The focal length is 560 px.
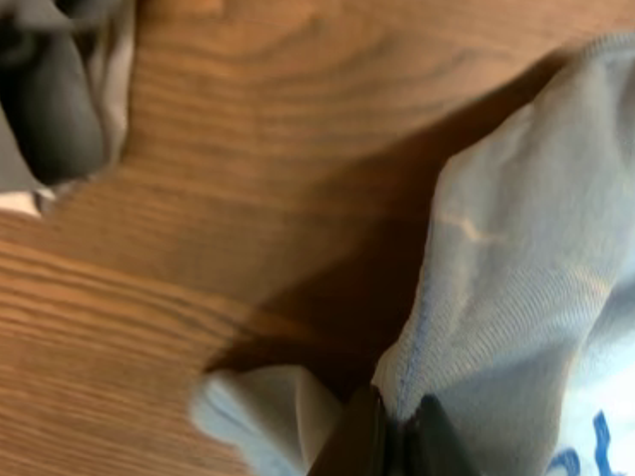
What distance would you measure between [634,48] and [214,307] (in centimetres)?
19.9

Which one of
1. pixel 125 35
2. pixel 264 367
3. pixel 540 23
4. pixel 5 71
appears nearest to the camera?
pixel 5 71

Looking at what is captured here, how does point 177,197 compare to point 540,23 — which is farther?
point 177,197

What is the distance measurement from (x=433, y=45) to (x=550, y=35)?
4.6 centimetres

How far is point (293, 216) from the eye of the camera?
0.23 metres

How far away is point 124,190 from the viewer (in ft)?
0.80

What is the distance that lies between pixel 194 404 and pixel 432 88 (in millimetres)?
169

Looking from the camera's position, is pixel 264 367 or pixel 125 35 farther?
pixel 264 367

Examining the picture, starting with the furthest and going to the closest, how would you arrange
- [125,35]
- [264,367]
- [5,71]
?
[264,367] → [125,35] → [5,71]

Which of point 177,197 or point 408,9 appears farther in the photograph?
point 177,197

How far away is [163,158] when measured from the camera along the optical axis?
9.40 inches

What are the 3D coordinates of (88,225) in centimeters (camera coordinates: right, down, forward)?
(-9.5, -0.6, 25.0)

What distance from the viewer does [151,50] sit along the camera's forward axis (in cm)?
23.2

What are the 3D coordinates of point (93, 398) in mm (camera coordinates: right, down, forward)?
(-97, 70, 263)

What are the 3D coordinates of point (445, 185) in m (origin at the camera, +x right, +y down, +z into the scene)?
(0.048, -0.019, 0.202)

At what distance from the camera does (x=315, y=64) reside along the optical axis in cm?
22.2

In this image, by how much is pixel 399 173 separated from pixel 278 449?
0.417 feet

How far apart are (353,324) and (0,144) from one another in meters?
0.14

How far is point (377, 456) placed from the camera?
0.07 m

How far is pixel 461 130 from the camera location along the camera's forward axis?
215 millimetres

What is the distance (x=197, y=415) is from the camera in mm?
256

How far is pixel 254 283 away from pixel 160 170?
0.199 ft

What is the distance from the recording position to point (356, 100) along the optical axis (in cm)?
22.1
